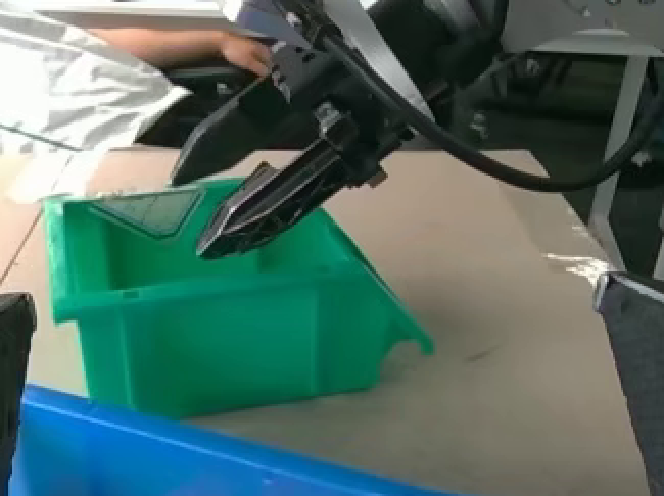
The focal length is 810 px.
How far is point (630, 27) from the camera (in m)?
0.29
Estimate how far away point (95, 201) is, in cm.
37.4
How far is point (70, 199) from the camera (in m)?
0.37
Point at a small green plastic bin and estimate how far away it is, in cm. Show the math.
Position in the image: (188, 335)
Opposite edges: (53, 315), (378, 279)
Size in pixels = sqrt((378 - 53)^2 + (315 - 279)^2) = 327 px
True size: about 12.8 cm
Distance = focal length * true size / size in pixels = 810 * 12.8 / 327 = 31.7 cm
